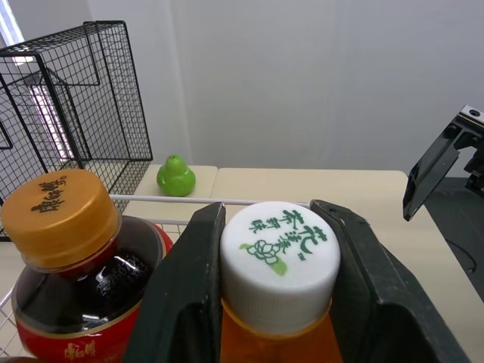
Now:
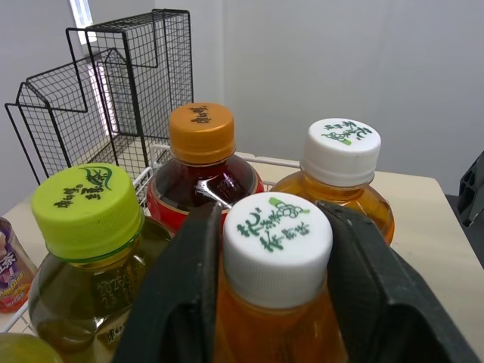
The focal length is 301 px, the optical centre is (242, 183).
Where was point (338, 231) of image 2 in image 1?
on the gripper
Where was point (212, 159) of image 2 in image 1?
[84, 255]
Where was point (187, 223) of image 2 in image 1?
on the gripper
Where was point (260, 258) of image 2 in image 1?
moved
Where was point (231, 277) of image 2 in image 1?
on the gripper
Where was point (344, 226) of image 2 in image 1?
on the gripper
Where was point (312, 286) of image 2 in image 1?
on the gripper
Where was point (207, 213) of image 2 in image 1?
on the gripper
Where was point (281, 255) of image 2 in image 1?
moved
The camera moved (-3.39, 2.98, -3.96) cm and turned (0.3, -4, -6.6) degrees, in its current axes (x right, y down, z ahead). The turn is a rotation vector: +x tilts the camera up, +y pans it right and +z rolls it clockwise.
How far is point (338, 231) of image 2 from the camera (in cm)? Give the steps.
Same point in image 1: it moves with the camera, so can't triangulate
Depth ≈ 7.8 cm
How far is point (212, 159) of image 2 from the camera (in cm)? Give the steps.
Same point in image 1: (84, 255)
Lens distortion: small
Corrected for the turn = (84, 255) rotated by (-0.3, 4, 6.6) degrees = (103, 237)
Disparity in x = 103 − 212 = -109 px
Pixels from centre = 103 − 242 = -139 px
Depth = (focal length × move right − pixels from centre × move ahead) / disparity = (301 × (-3.39) − (-139) × (-3.96)) / (-109) = (-1020.39 − 550.44) / (-109) = -1570.83 / (-109) = 14.4 cm
